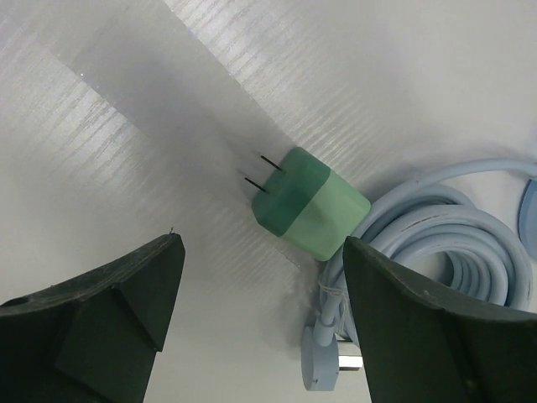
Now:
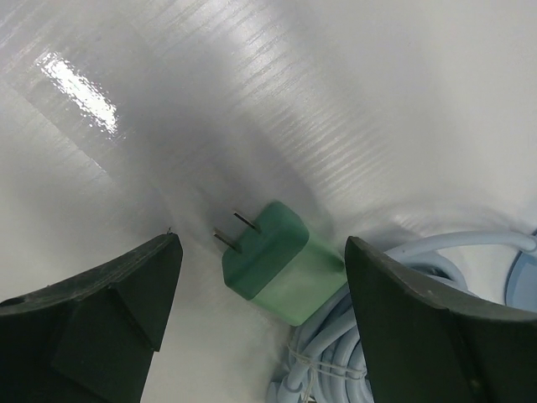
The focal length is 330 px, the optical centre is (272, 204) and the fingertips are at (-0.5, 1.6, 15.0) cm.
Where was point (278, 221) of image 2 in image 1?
[300, 165]
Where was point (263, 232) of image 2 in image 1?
[287, 174]
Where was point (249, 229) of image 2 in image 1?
[276, 171]
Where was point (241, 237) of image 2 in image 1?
[269, 178]
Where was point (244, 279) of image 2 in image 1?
[274, 215]
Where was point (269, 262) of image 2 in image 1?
[296, 197]
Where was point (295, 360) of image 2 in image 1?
[326, 297]
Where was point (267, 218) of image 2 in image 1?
[290, 162]
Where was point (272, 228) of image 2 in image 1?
[295, 171]
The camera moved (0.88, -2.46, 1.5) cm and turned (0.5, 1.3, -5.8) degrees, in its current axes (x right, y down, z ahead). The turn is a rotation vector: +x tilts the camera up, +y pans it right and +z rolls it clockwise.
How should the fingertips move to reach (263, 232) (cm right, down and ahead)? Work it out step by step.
In image 1: (287, 174)
Lens distortion: small
With the camera's turn undone = (287, 174) rotated by (-0.5, -1.3, 5.8) degrees = (282, 178)
Shift in y = 178 − 232 = -54 px
Pixels from centre = 178 − 204 = -26 px
Depth = (focal length × move down − pixels from centre × move ahead) ÷ shift = (330 × (-2.46) − (-26) × 1.5) ÷ (-54) = (-811.8 − (-39)) ÷ (-54) = -772.8 ÷ (-54) = 14.3 cm
Right of the camera = (x − centre x) × depth ÷ focal length = (263 − 272) × 14.3 ÷ 330 = -0.4 cm
Down from the camera = (y − centre y) × depth ÷ focal length = (232 − 204) × 14.3 ÷ 330 = 1.2 cm
From the fingertips = (right, down, depth) − fingertips = (-0.4, 1.2, 14.3) − (-0.5, 1.6, 15.0) = (0.1, -0.4, -0.7) cm
Between the fingers? yes
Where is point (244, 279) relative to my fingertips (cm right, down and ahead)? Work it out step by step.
In image 1: (274, 215)
Lens distortion: small
With the camera's turn undone = (274, 215) rotated by (-0.5, -1.3, 5.8) degrees = (265, 218)
Shift in y = 218 − 279 = -61 px
Pixels from centre = 218 − 204 = 14 px
Depth = (focal length × move down − pixels from centre × move ahead) ÷ shift = (330 × (-2.46) − 14 × 1.5) ÷ (-61) = (-811.8 − 21) ÷ (-61) = -832.8 ÷ (-61) = 13.7 cm
Right of the camera = (x − centre x) × depth ÷ focal length = (244 − 272) × 13.7 ÷ 330 = -1.2 cm
Down from the camera = (y − centre y) × depth ÷ focal length = (279 − 204) × 13.7 ÷ 330 = 3.1 cm
From the fingertips = (right, down, depth) − fingertips = (-1.2, 3.1, 13.7) − (-0.5, 1.6, 15.0) = (-0.7, 1.5, -1.3) cm
Between the fingers? yes
